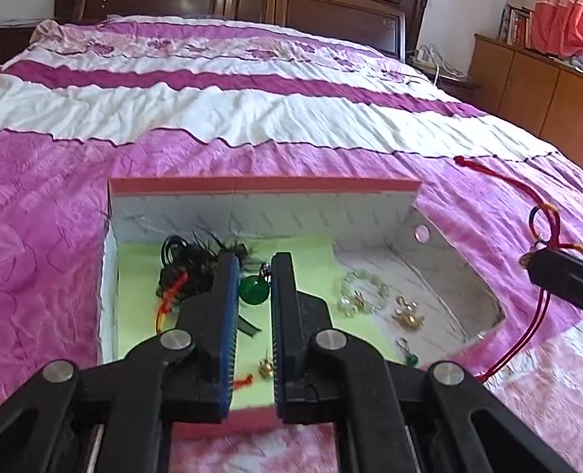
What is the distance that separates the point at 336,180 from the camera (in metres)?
0.307

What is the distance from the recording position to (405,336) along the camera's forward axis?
0.291 m

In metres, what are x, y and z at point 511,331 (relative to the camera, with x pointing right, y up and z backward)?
(0.205, -0.096, -0.305)

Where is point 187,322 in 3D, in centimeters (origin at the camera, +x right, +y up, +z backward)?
(-2.5, -2.2, -8.9)

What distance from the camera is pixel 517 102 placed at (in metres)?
1.767

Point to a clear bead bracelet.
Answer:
[362, 290]

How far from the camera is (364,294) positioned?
12.71 inches

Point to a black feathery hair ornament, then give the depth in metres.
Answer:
(190, 261), 0.264 metres

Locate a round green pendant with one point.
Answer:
(256, 290)

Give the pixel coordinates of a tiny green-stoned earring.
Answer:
(408, 360)

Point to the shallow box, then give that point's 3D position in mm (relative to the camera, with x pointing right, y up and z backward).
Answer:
(259, 188), at (-24, 37, -290)

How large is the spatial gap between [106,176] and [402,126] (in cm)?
61.1

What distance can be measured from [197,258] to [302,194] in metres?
0.099

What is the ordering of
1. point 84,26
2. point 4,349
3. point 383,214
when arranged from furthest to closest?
point 84,26
point 383,214
point 4,349

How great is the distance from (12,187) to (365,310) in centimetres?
37.5

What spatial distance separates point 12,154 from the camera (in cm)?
38.2

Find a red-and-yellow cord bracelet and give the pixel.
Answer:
(164, 310)

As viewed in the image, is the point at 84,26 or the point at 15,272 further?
the point at 84,26

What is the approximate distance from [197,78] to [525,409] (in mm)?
867

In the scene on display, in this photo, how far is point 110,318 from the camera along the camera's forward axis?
0.759 feet

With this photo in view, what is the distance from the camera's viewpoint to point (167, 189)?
10.39 inches

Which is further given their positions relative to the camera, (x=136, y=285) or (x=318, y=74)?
(x=318, y=74)

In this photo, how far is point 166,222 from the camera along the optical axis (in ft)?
0.930
